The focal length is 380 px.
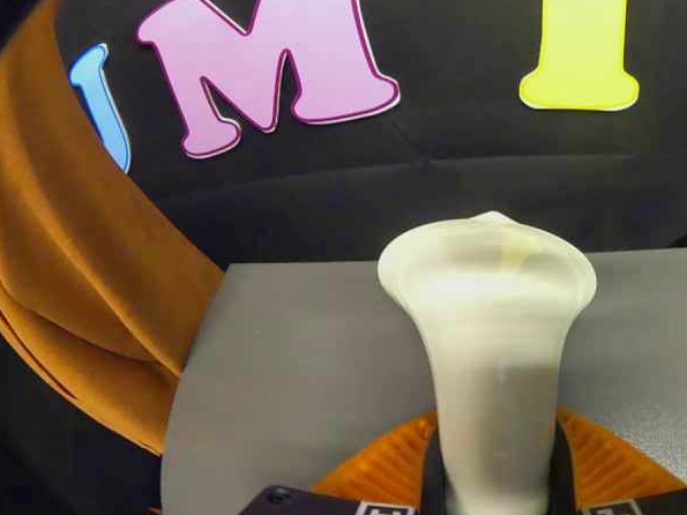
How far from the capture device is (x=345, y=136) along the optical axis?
0.532m

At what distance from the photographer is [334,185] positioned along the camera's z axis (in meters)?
0.606

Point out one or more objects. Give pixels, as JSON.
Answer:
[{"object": "clothes", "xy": [65, 283]}, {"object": "garment steamer", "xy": [493, 365]}]

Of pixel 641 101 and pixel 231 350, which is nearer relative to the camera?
pixel 231 350

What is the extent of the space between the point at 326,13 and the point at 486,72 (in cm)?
23.5

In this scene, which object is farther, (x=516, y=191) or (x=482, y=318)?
(x=516, y=191)

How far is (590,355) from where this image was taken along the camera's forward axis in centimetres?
13.8

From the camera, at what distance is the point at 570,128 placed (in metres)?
0.456

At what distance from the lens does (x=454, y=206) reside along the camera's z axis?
0.604m

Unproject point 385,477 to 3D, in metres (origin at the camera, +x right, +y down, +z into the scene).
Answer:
(0.005, 0.072, 0.093)

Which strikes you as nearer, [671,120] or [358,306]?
[358,306]

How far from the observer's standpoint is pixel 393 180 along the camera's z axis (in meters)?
0.584

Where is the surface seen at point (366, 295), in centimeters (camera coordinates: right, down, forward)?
(1.3, 2.4, 21.5)

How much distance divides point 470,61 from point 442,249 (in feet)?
1.324

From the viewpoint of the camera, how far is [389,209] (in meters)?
0.631

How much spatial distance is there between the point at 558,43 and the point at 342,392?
50.5 cm

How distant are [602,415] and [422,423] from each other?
7.8 centimetres

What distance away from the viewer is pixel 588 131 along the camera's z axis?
1.478 ft
